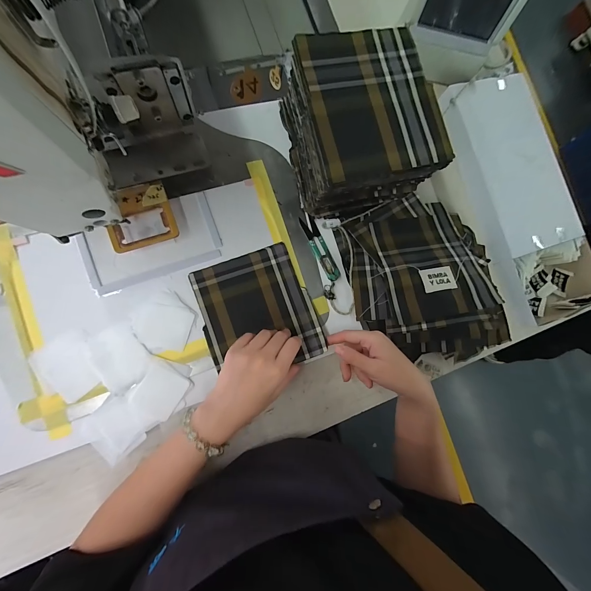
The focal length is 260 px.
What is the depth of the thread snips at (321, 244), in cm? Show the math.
Edge pixels: (306, 215), (338, 279)
Physical span ≈ 10.4 cm
Apparent span = √((338 − 306)² + (279 − 215)²) = 72 px
Distance from the camera = focal length × physical span / apparent span = 260 × 10.4 / 72 = 37.6 cm
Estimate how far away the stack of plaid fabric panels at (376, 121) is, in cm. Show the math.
Edge pixels: (366, 29), (366, 209)
Physical span ≈ 24.0 cm
Apparent span = 209 − 29 = 180 px
Distance from the camera = focal length × physical span / apparent span = 260 × 24.0 / 180 = 34.7 cm
